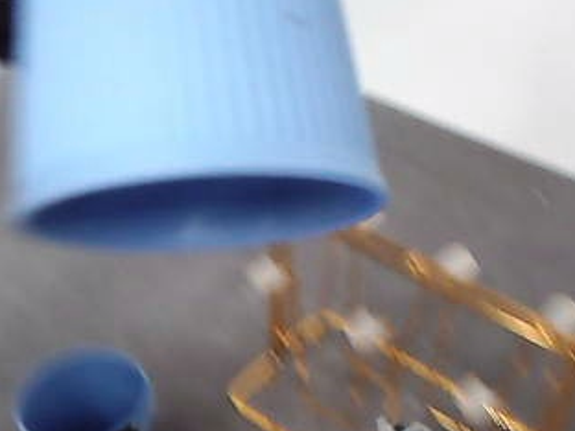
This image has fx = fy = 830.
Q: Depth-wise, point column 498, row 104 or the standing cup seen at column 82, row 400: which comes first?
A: The standing cup seen at column 82, row 400.
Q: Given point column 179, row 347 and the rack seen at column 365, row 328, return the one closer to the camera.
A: The rack seen at column 365, row 328.
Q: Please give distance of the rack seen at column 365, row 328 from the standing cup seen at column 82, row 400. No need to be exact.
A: 20 centimeters.
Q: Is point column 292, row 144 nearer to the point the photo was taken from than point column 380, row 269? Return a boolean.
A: True
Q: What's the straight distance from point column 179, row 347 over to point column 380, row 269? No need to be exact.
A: 20 centimeters.
